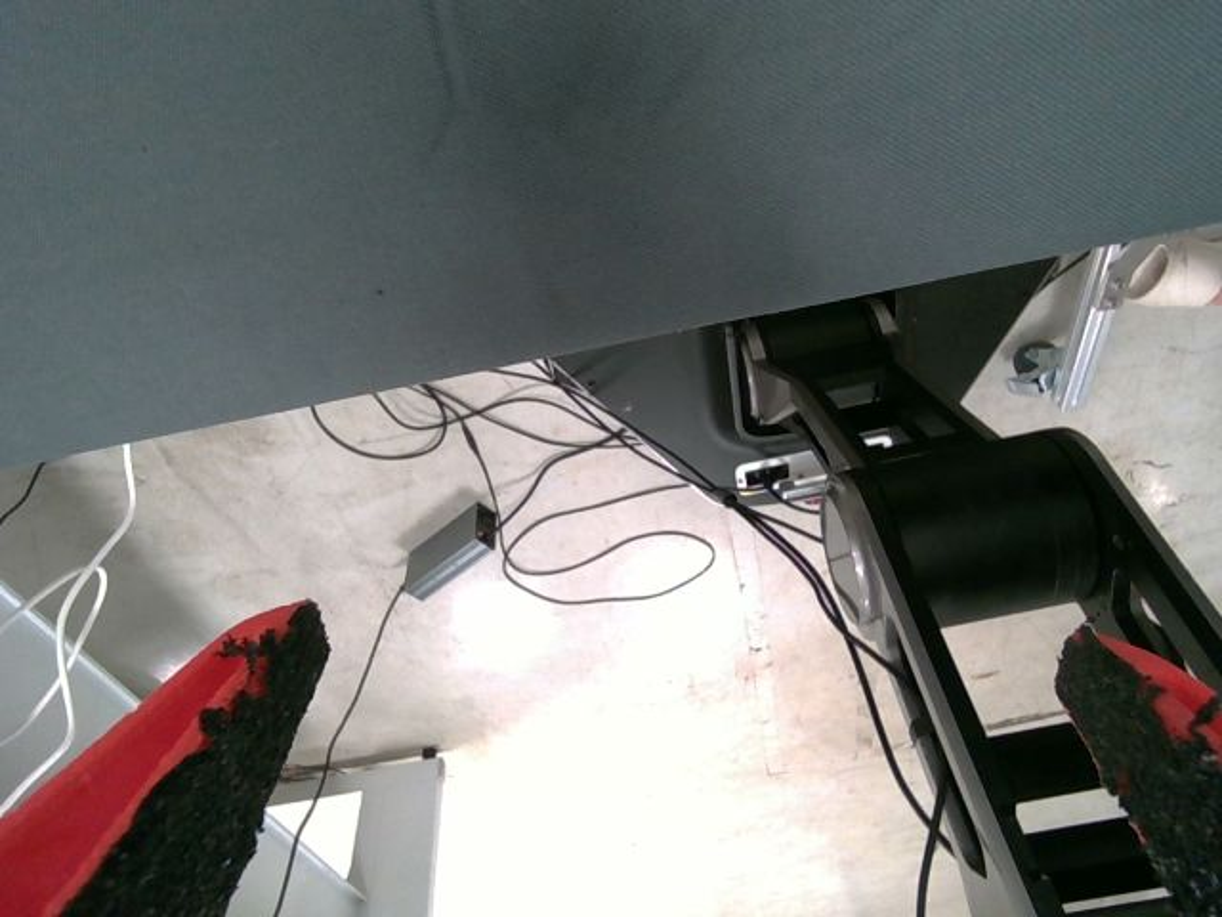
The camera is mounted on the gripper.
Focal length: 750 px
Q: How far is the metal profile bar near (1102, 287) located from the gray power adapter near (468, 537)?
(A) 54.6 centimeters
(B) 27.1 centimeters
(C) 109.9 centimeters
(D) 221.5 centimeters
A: C
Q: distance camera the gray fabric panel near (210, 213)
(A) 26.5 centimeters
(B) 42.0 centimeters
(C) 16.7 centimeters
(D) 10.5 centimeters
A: C
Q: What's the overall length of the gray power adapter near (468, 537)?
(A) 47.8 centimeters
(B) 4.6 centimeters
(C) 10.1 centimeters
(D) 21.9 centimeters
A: D
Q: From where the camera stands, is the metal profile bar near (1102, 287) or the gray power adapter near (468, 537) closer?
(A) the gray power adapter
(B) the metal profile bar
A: B
